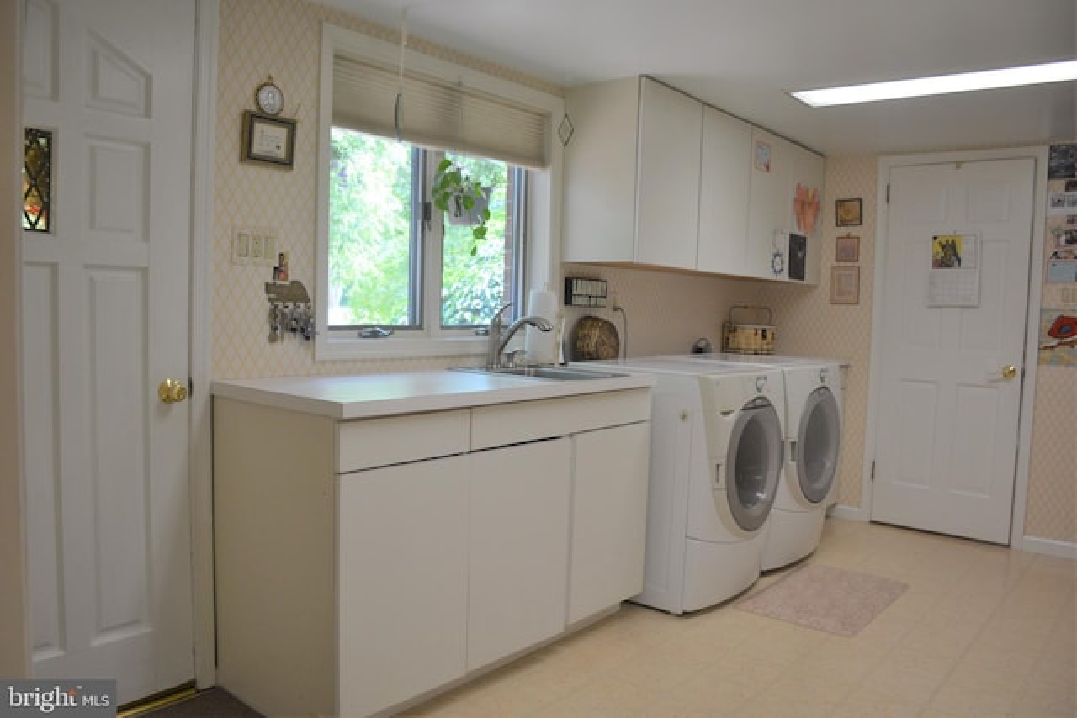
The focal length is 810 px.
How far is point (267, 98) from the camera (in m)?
2.50
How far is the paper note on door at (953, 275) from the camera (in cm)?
439.8
